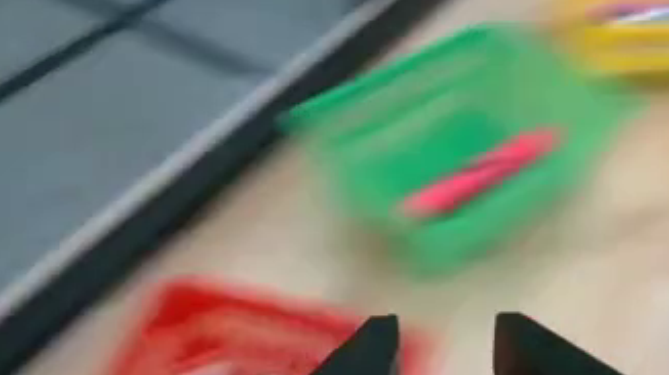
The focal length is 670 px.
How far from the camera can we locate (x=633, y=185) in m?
0.383

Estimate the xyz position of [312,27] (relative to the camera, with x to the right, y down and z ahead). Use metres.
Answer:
(-0.061, -0.497, 2.130)

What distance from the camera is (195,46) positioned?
2.086m

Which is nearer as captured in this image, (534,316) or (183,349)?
(183,349)

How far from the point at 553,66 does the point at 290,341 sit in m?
0.232

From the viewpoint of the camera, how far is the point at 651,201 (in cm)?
37.3

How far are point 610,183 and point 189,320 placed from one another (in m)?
0.256

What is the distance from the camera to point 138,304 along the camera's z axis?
13.30 inches

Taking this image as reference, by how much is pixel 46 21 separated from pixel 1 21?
0.141 meters

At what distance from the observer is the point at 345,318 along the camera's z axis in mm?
259

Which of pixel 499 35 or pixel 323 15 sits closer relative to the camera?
pixel 499 35

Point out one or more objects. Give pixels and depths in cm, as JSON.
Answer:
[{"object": "red marker", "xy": [481, 175], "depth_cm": 36.6}]

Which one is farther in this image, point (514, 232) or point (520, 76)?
point (520, 76)

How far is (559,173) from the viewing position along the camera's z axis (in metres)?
0.350

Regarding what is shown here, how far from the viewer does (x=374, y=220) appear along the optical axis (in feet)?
1.174

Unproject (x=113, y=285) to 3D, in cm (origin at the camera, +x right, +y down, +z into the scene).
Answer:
(-11.0, 5.0, 34.2)

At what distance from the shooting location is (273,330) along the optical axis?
10.58 inches

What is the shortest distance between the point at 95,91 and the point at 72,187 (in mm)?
387
